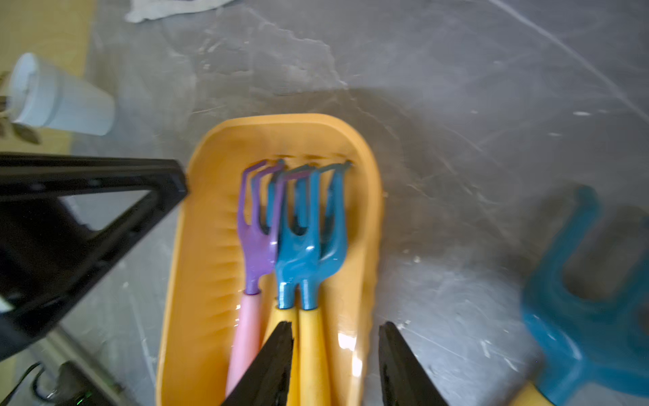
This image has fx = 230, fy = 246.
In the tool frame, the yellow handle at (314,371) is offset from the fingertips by 1.3 cm left, 9.8 cm down and 4.1 cm forward.
